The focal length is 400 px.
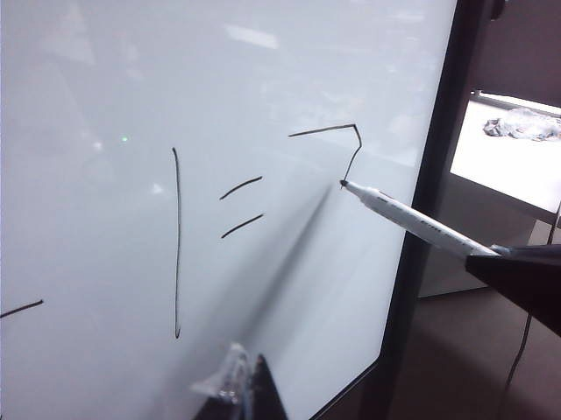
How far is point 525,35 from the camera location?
3.997ft

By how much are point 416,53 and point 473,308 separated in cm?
153.5

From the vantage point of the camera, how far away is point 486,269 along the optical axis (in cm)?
24.2

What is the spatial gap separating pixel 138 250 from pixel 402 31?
0.24 meters

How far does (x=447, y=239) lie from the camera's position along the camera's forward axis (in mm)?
260

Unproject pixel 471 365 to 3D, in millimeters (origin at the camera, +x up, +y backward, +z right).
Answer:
(-530, -1370, 627)

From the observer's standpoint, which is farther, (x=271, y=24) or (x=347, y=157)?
(x=347, y=157)

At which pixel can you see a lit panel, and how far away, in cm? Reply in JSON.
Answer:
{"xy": [513, 149], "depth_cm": 100.8}

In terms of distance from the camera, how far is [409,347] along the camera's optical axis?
143.2 cm

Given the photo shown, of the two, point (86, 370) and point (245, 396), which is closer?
point (245, 396)

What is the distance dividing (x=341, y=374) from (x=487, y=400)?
1044 mm

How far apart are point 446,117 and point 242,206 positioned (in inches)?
9.16

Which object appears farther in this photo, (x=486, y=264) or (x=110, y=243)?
(x=486, y=264)

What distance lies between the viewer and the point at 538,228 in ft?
6.66

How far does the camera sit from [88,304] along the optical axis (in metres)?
0.20

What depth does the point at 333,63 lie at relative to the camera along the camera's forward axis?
25.8cm

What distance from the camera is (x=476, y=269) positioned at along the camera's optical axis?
0.807ft

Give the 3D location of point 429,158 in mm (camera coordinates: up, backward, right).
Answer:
(52, -398, 142)

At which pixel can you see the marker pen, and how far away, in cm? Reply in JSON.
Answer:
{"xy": [412, 223], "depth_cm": 27.1}
